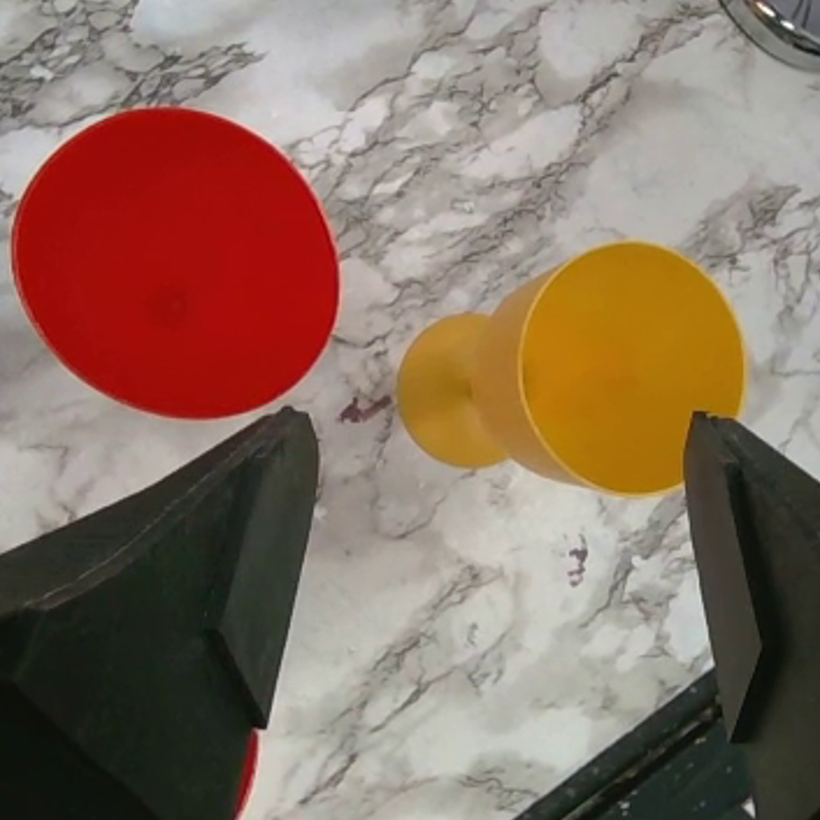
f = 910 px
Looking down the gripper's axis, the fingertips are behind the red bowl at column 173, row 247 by 9.6 centimetres.
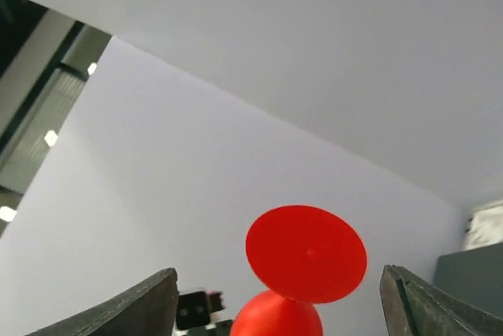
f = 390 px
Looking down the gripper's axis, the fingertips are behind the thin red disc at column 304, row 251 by 5.5 centimetres.
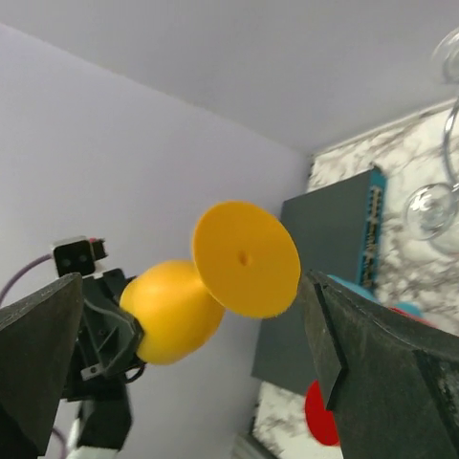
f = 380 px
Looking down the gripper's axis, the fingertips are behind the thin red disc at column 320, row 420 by 4.4 centimetres.
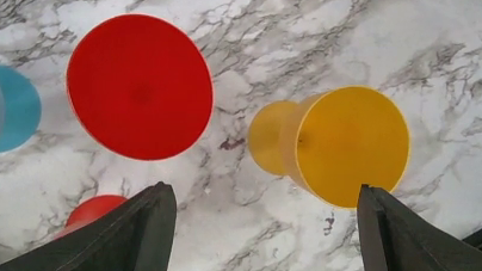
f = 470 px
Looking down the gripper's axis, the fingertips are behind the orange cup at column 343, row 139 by 13.3 centimetres.
